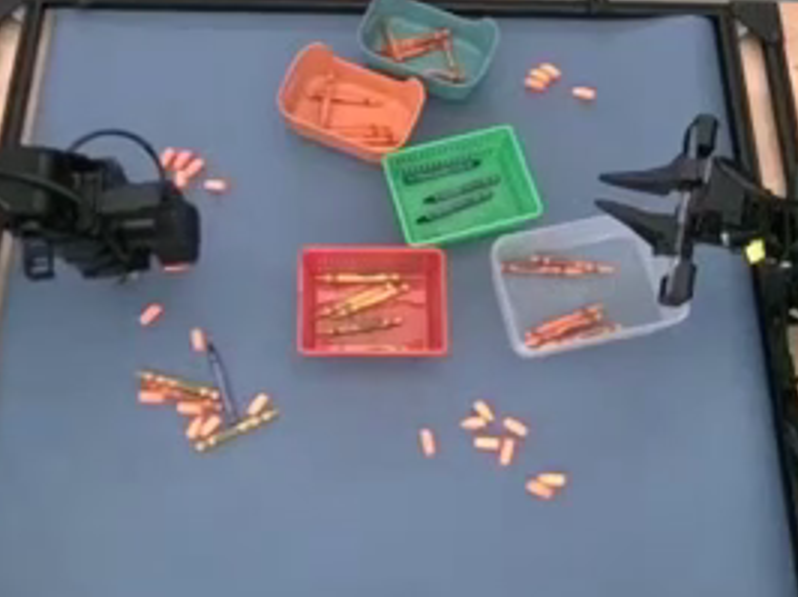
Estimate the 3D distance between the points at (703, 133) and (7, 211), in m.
0.633
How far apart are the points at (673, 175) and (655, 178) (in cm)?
1.8
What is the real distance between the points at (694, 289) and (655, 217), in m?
0.076
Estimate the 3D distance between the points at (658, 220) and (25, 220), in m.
0.569
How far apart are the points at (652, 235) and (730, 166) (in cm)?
11.3
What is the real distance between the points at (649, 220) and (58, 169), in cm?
54.0
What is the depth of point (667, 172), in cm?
90.6
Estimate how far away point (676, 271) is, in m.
0.861
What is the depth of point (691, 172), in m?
0.902
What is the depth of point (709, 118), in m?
0.909
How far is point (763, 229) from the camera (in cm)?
87.3
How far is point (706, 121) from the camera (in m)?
0.909
